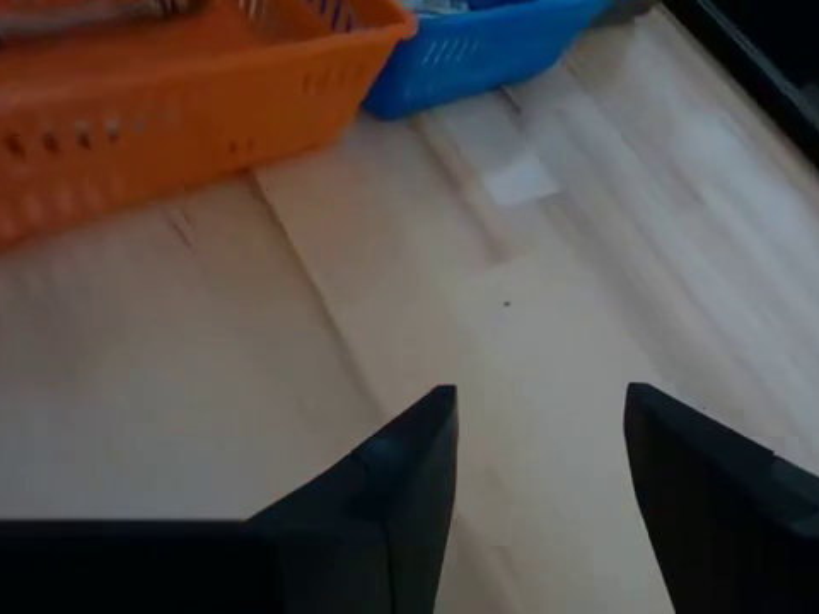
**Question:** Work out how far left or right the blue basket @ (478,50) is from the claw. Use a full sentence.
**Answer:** Measured left/right from the fingertips, the blue basket @ (478,50) sits 1.6 cm left.

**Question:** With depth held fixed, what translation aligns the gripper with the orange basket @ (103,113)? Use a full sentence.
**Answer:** For the TCP to aim directly at the orange basket @ (103,113), the required in-plane correction is 10.8 cm left and 5.3 cm up.

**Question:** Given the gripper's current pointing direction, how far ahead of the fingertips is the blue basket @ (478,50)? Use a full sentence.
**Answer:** To be level with the blue basket @ (478,50), the gripper must still advance 16.1 cm.

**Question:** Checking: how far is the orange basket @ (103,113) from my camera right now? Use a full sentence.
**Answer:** Relative to the camera, the orange basket @ (103,113) sits at a depth of 13.7 cm.

